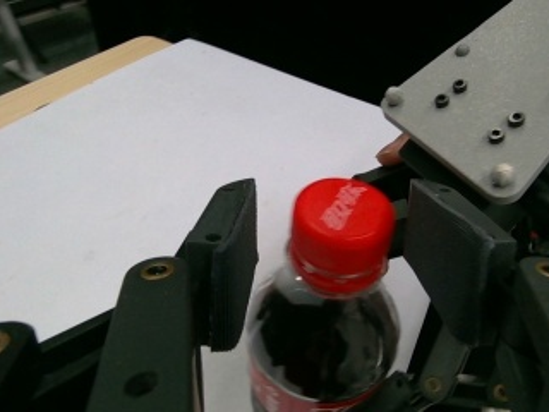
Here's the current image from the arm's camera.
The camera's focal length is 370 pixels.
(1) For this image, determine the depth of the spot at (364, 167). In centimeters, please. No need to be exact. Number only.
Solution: 44
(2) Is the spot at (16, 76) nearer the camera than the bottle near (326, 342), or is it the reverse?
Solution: bottle near (326, 342)
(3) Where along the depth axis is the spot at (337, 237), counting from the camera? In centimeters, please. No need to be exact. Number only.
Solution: 11
